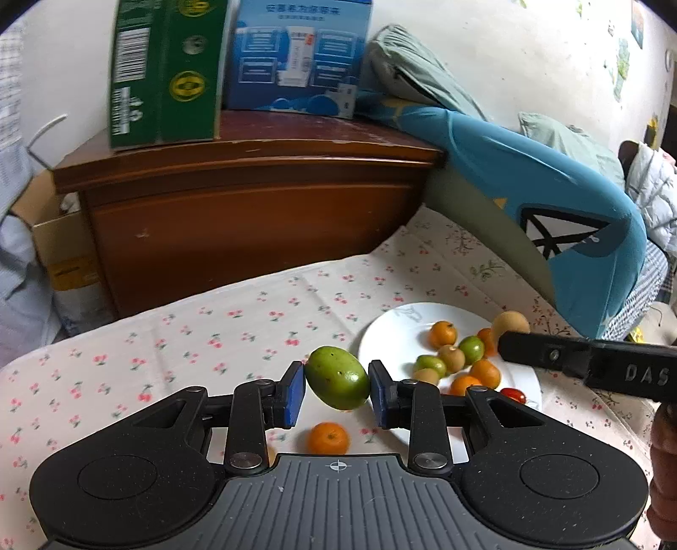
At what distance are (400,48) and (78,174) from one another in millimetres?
610

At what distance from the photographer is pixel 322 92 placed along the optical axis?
47.9 centimetres

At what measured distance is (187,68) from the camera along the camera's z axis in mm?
213

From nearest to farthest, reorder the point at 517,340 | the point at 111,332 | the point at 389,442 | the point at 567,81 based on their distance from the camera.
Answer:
the point at 517,340, the point at 389,442, the point at 111,332, the point at 567,81

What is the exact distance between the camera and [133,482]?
4.5 centimetres

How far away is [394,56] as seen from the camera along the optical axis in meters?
0.394

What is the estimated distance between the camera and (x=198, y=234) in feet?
1.113

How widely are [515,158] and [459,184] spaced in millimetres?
99

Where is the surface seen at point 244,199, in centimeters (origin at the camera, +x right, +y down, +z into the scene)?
(-10.8, -10.5, 33.9)

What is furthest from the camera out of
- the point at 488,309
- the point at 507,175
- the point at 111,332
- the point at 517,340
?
the point at 488,309

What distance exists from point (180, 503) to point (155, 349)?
26.8cm

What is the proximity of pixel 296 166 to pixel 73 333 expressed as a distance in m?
0.511

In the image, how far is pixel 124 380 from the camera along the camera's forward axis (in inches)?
9.17

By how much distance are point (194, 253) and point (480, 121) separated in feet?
1.382

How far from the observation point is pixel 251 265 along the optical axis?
40.1 cm

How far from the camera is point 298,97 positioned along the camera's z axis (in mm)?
485

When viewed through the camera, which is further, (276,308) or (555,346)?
(276,308)

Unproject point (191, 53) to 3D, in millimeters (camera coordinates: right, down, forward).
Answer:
(-135, -219, 204)

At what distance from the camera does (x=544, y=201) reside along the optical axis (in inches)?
11.40

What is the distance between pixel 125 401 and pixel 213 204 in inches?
8.89

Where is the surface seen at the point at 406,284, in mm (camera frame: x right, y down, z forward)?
(92, -11, 424)

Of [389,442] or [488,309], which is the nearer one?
[389,442]
